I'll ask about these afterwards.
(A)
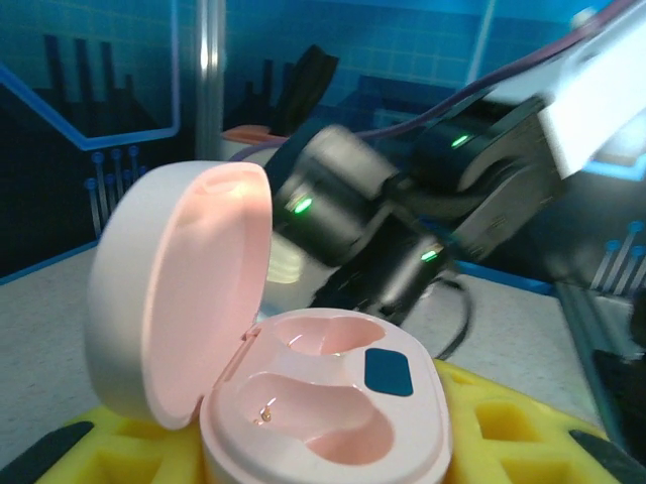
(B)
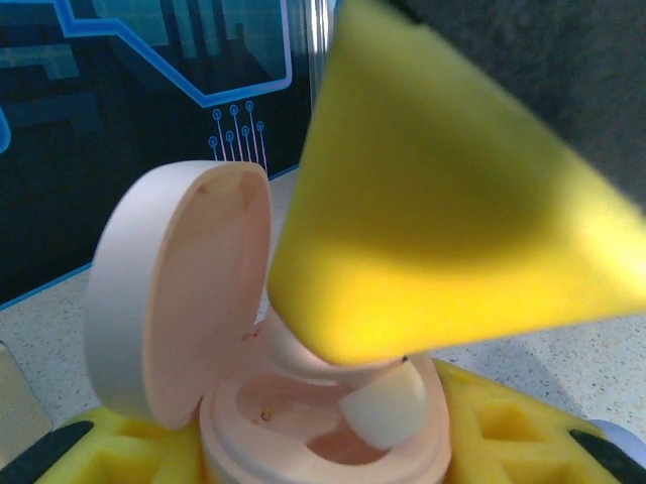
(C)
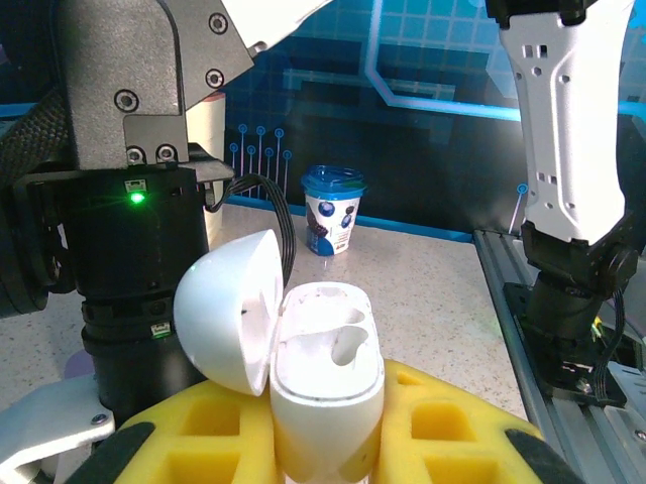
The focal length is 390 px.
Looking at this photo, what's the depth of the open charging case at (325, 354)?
about 2.7 inches
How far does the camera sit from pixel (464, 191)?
about 27.4 inches
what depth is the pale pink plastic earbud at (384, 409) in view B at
about 2.3 inches
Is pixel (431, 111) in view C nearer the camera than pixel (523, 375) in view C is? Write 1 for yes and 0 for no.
0
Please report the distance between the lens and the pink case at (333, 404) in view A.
about 2.3 inches
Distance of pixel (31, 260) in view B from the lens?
about 18.0 inches
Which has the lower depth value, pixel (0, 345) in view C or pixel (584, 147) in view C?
pixel (584, 147) in view C
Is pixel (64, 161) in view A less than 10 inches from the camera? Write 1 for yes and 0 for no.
0
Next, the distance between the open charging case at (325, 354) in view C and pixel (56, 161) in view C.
about 4.6 inches
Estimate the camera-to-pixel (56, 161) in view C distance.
about 5.1 inches
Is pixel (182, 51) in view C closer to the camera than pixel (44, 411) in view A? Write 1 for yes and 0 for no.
1
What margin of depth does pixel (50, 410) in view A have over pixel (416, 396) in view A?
about 10.8 inches
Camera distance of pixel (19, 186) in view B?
about 16.9 inches
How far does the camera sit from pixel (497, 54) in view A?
about 24.4 inches
